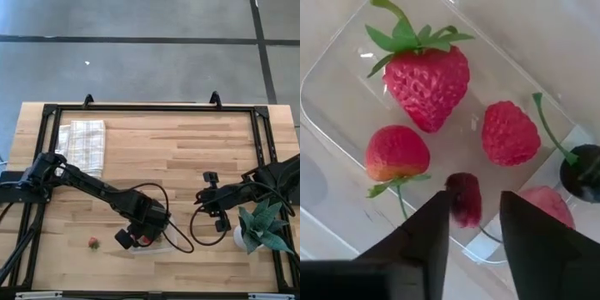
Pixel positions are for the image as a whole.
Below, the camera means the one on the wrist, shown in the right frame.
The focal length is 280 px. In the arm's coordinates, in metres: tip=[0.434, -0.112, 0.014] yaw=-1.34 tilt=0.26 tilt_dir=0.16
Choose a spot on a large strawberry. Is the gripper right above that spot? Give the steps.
Large strawberry: at (427, 78)
Where the gripper would land: (477, 200)
Error right in the picture ≈ -0.020 m
Error up in the picture ≈ 0.048 m
Picture right, in the arm's axes = (cos(yaw), sin(yaw)) = (cos(-1.34), sin(-1.34)) = (0.229, -0.973)
Picture up, in the arm's axes = (-sin(yaw), cos(yaw)) = (0.973, 0.229)
Move = error right × picture right + error up × picture up = -0.020 × (0.229, -0.973) + 0.048 × (0.973, 0.229) = (0.042, 0.030) m
Target = tip + move = (0.434, -0.112) + (0.042, 0.030) = (0.476, -0.082) m
Length of the move = √(0.042² + 0.030²) = 0.052 m
Lined up (within 0.02 m)? 0.052 ≥ 0.02, so no
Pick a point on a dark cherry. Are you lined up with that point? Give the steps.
Dark cherry: at (591, 173)
Where the gripper would land: (477, 200)
Error right in the picture ≈ 0.048 m
Error up in the picture ≈ 0.011 m
Picture right, in the arm's axes = (cos(yaw), sin(yaw)) = (cos(-1.34), sin(-1.34)) = (0.229, -0.973)
Picture up, in the arm's axes = (-sin(yaw), cos(yaw)) = (0.973, 0.229)
Move = error right × picture right + error up × picture up = 0.048 × (0.229, -0.973) + 0.011 × (0.973, 0.229) = (0.022, -0.044) m
Target = tip + move = (0.434, -0.112) + (0.022, -0.044) = (0.456, -0.156) m
Length of the move = √(0.022² + (-0.044)²) = 0.049 m
Lined up (within 0.02 m)? 0.049 ≥ 0.02, so no
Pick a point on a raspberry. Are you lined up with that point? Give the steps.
Raspberry: at (510, 132)
Where the gripper would land: (477, 200)
Error right in the picture ≈ 0.012 m
Error up in the picture ≈ 0.028 m
Picture right, in the arm's axes = (cos(yaw), sin(yaw)) = (cos(-1.34), sin(-1.34)) = (0.229, -0.973)
Picture up, in the arm's axes = (-sin(yaw), cos(yaw)) = (0.973, 0.229)
Move = error right × picture right + error up × picture up = 0.012 × (0.229, -0.973) + 0.028 × (0.973, 0.229) = (0.030, -0.005) m
Target = tip + move = (0.434, -0.112) + (0.030, -0.005) = (0.464, -0.117) m
Length of the move = √(0.030² + (-0.005)²) = 0.030 m
Lined up (within 0.02 m)? 0.030 ≥ 0.02, so no
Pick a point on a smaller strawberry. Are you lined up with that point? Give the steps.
Smaller strawberry: at (398, 153)
Where the gripper would land: (477, 200)
Error right in the picture ≈ -0.032 m
Error up in the picture ≈ 0.020 m
Picture right, in the arm's axes = (cos(yaw), sin(yaw)) = (cos(-1.34), sin(-1.34)) = (0.229, -0.973)
Picture up, in the arm's axes = (-sin(yaw), cos(yaw)) = (0.973, 0.229)
Move = error right × picture right + error up × picture up = -0.032 × (0.229, -0.973) + 0.020 × (0.973, 0.229) = (0.012, 0.036) m
Target = tip + move = (0.434, -0.112) + (0.012, 0.036) = (0.446, -0.076) m
Length of the move = √(0.012² + 0.036²) = 0.038 m
Lined up (within 0.02 m)? 0.038 ≥ 0.02, so no
